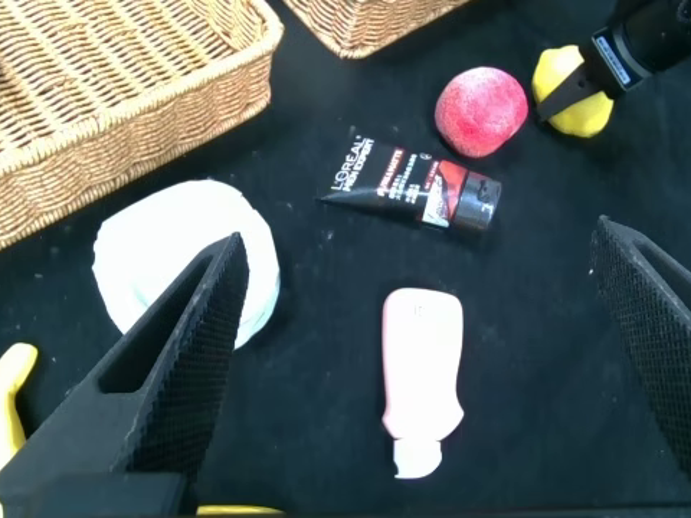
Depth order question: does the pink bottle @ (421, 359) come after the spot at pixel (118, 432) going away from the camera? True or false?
true

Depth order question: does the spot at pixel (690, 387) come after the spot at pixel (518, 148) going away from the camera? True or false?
false

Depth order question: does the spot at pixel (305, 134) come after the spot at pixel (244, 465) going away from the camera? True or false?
true

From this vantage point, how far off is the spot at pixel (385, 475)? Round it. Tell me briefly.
It's about 0.28 m away.

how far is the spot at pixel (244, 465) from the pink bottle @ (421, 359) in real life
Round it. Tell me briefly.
The distance is about 0.12 m.

